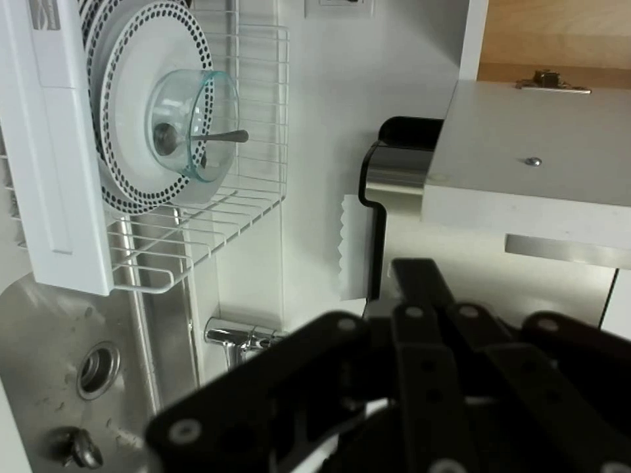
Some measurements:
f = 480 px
What depth would a depth sensor at the camera report for the surface at (314, 274)? Answer in inches.
=> Roughly 40.9 inches.
What depth does the camera see the plates at (127, 118) at? Answer in inches.
=> Roughly 23.1 inches.
i need the depth for the surface at (591, 92)
Answer in inches.
=> Roughly 17.7 inches.
What's the depth to the open cupboard at (609, 39)? Answer in inches.
=> Roughly 27.4 inches.
distance camera the surface at (384, 183)
Answer in inches.
=> Roughly 28.0 inches.
What's the depth of the paper-towel dispenser at (472, 259) in this frame? Answer in inches.
=> Roughly 28.5 inches.
